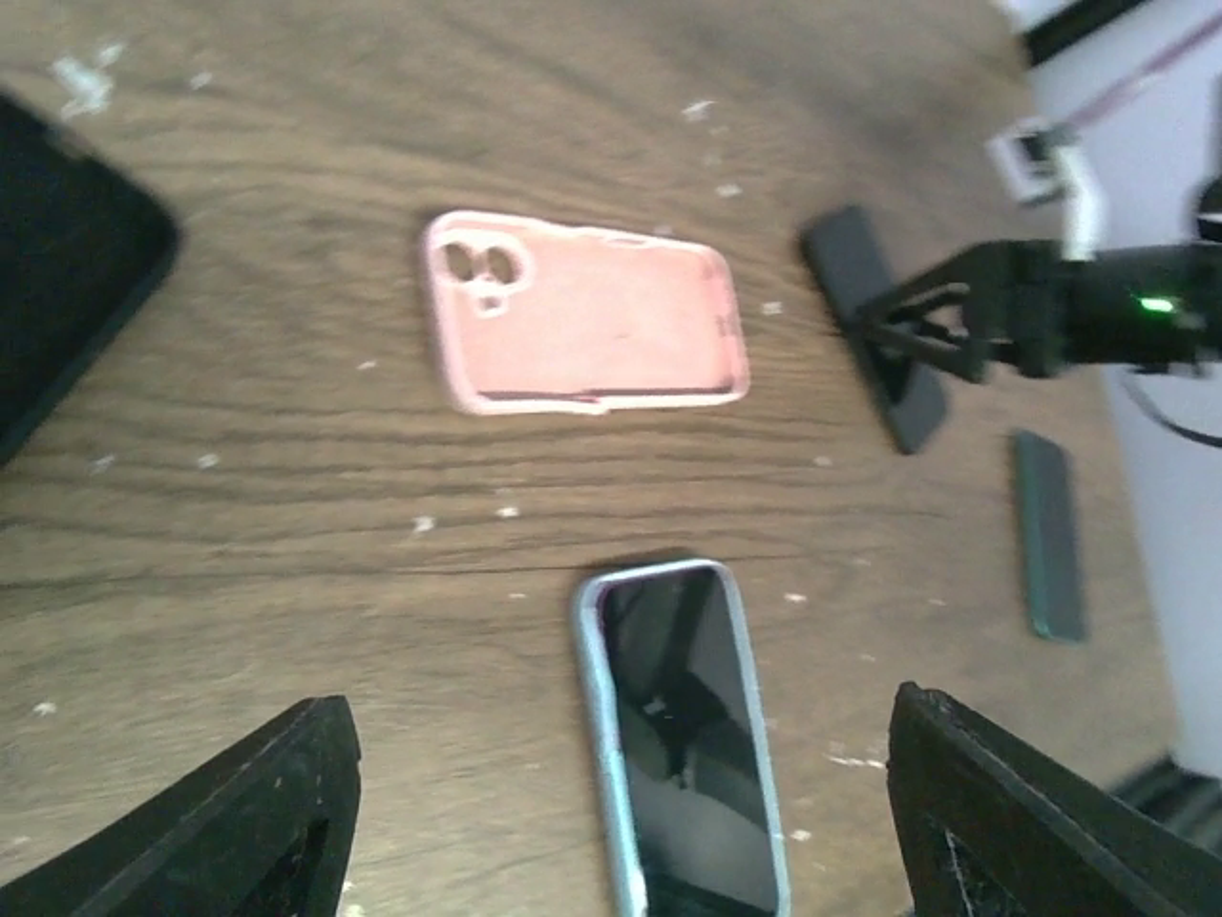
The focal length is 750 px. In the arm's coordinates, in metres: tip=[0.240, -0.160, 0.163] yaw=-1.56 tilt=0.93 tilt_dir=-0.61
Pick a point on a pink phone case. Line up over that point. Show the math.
Pink phone case: at (575, 319)
Going straight down, the gripper lands at: (293, 705)
Gap right in the picture: about 0.096 m
Gap up in the picture: about 0.151 m
Picture right, in the arm's axes = (cos(yaw), sin(yaw)) = (cos(-1.56), sin(-1.56)) = (0.011, -1.000)
Picture up, in the arm's axes = (-sin(yaw), cos(yaw)) = (1.000, 0.011)
Move = gap right * picture right + gap up * picture up = 0.096 * (0.011, -1.000) + 0.151 * (1.000, 0.011) = (0.152, -0.094) m
New position = tip + move = (0.240, -0.160) + (0.152, -0.094) = (0.392, -0.254) m
Length of the move = sqrt(0.152^2 + (-0.094)^2) = 0.179 m
Lined up already (within 0.02 m)? 0.179 >= 0.02, so no
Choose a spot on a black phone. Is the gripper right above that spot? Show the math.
Black phone: at (86, 237)
Going straight down, the gripper lands at: (293, 705)
Gap right in the picture: about -0.070 m
Gap up in the picture: about 0.124 m
Picture right, in the arm's axes = (cos(yaw), sin(yaw)) = (cos(-1.56), sin(-1.56)) = (0.011, -1.000)
Picture up, in the arm's axes = (-sin(yaw), cos(yaw)) = (1.000, 0.011)
Move = gap right * picture right + gap up * picture up = -0.070 * (0.011, -1.000) + 0.124 * (1.000, 0.011) = (0.123, 0.071) m
New position = tip + move = (0.240, -0.160) + (0.123, 0.071) = (0.363, -0.089) m
Length of the move = sqrt(0.123^2 + 0.071^2) = 0.142 m
Lined up (within 0.02 m)? 0.142 >= 0.02, so no
